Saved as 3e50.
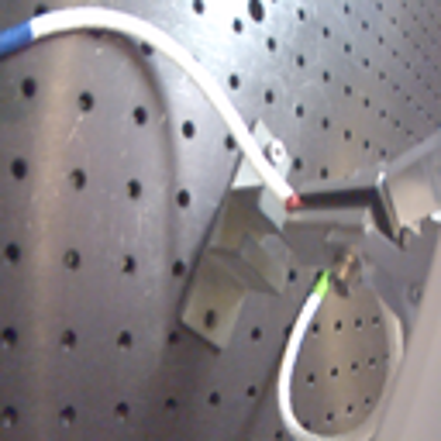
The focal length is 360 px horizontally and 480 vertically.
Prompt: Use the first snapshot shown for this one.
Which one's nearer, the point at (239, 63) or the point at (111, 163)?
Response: point at (111, 163)

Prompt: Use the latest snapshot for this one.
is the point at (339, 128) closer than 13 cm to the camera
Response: No

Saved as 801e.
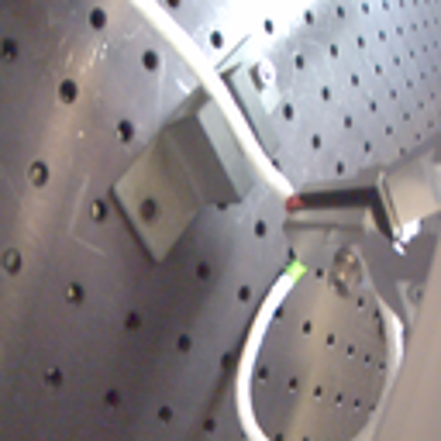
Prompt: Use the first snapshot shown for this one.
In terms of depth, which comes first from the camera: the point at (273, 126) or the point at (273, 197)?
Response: point at (273, 197)

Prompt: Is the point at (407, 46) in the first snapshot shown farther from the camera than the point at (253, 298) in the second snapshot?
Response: Yes

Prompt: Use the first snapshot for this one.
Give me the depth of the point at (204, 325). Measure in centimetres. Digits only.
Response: 17.2

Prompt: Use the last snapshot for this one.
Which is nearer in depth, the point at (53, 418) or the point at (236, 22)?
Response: point at (53, 418)

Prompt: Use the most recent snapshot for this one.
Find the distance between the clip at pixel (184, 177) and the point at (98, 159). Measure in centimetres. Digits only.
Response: 3.5

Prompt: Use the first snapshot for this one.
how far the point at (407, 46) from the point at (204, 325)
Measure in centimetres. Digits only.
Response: 28.2

